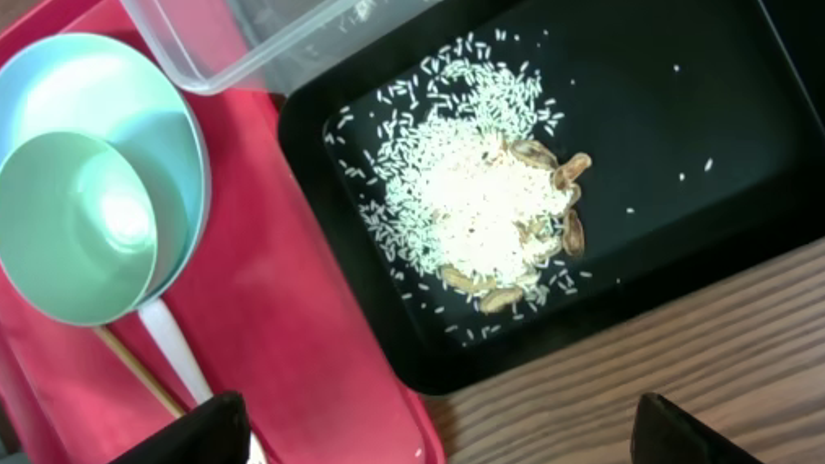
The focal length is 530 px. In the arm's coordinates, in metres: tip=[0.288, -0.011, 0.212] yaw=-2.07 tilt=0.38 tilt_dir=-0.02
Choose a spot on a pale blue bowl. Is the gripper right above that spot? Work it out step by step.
Pale blue bowl: pixel (80, 85)
Where the gripper would land: (508, 252)
Offset right in the image ≈ -0.286 m
Offset up in the image ≈ 0.103 m
Image right, in the arm's axes = (cos(yaw), sin(yaw)) = (cos(-2.07), sin(-2.07)) = (-0.479, -0.878)
Image up, in the arm's axes = (-sin(yaw), cos(yaw)) = (0.878, -0.479)
Move = offset right × image right + offset up × image up = -0.286 × (-0.479, -0.878) + 0.103 × (0.878, -0.479) = (0.227, 0.202) m
New position = tip + move = (0.288, -0.011) + (0.227, 0.202) = (0.515, 0.191) m
Distance to move = √(0.227² + 0.202²) = 0.304 m
Lined up (within 0.02 m)? 0.304 ≥ 0.02, so no
